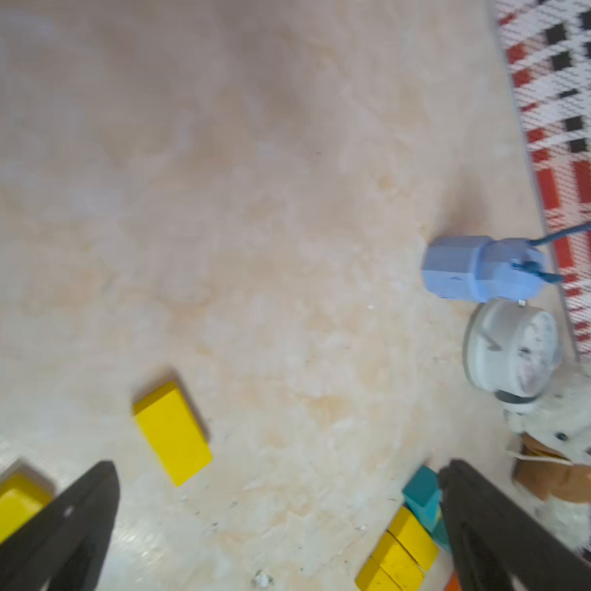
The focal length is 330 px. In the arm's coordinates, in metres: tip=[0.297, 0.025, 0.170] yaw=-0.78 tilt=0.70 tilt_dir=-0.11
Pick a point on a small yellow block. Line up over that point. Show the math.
Small yellow block: at (163, 413)
Where the gripper would land: (152, 361)
Offset right in the picture: about 0.003 m
Offset up in the picture: about -0.030 m
Picture right, in the arm's axes = (cos(yaw), sin(yaw)) = (cos(-0.78), sin(-0.78)) = (0.711, -0.703)
Picture up, in the arm's axes = (-sin(yaw), cos(yaw)) = (0.703, 0.711)
Move = offset right * picture right + offset up * picture up = 0.003 * (0.711, -0.703) + (-0.030) * (0.703, 0.711) = (-0.019, -0.023) m
New position = tip + move = (0.297, 0.025) + (-0.019, -0.023) = (0.278, 0.002) m
Distance to move = sqrt((-0.019)^2 + (-0.023)^2) = 0.030 m
Lined up to begin with (within 0.02 m)? 0.030 >= 0.02, so no
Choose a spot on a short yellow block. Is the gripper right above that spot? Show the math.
Short yellow block: at (390, 555)
Where the gripper would land: (152, 361)
Offset right in the picture: about 0.236 m
Offset up in the picture: about -0.228 m
Picture right, in the arm's axes = (cos(yaw), sin(yaw)) = (cos(-0.78), sin(-0.78)) = (0.711, -0.703)
Picture up, in the arm's axes = (-sin(yaw), cos(yaw)) = (0.703, 0.711)
Move = offset right * picture right + offset up * picture up = 0.236 * (0.711, -0.703) + (-0.228) * (0.703, 0.711) = (0.008, -0.328) m
New position = tip + move = (0.297, 0.025) + (0.008, -0.328) = (0.305, -0.303) m
Distance to move = sqrt(0.008^2 + (-0.328)^2) = 0.328 m
Lined up (within 0.02 m)? 0.328 >= 0.02, so no
